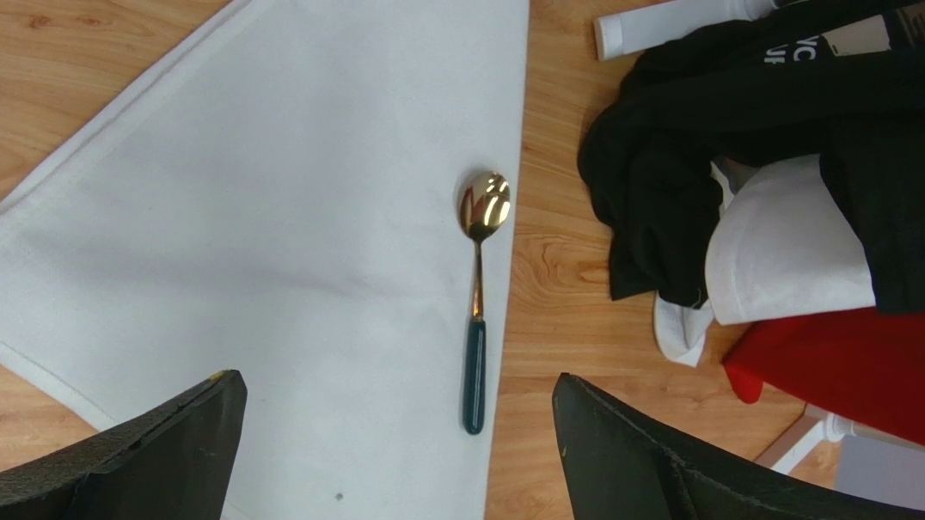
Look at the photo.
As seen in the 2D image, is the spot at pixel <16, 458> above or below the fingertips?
below

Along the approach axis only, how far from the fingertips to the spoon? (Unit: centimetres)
22

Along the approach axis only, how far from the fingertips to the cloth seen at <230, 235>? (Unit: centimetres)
15

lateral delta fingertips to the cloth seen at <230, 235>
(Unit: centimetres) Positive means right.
-10

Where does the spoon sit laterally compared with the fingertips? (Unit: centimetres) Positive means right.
6

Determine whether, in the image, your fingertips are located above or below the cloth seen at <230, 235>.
below

